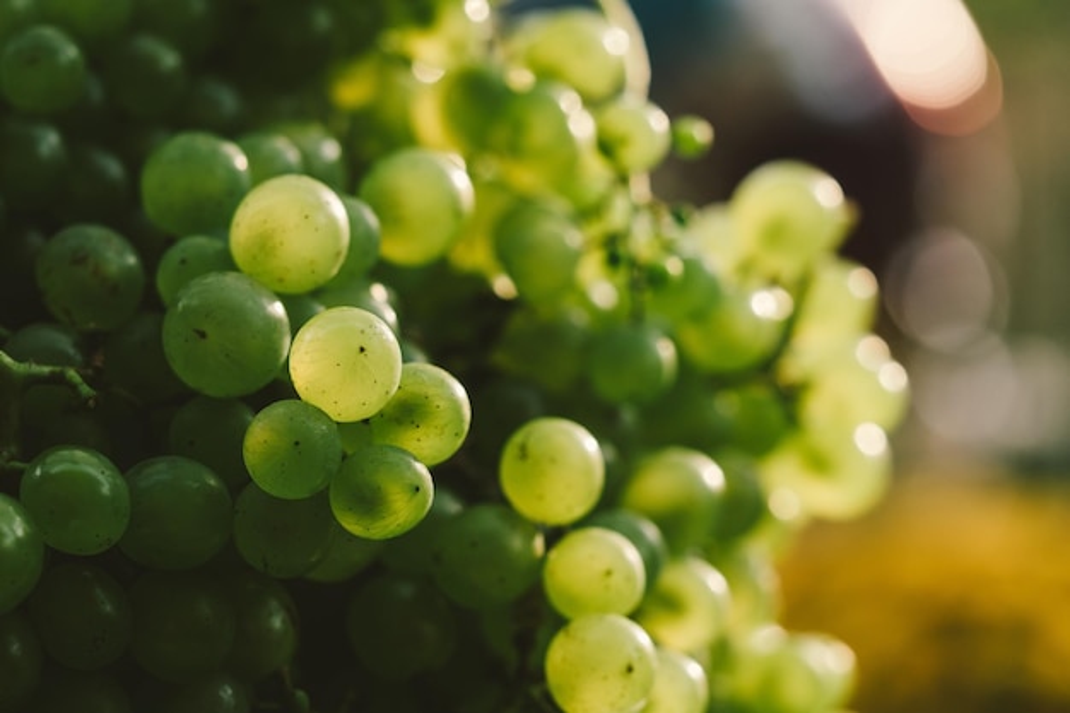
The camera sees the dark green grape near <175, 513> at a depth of 22 cm.
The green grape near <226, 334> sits 23 cm from the camera.
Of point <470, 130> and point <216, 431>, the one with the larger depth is point <470, 130>.
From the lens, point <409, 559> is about 25 cm away.
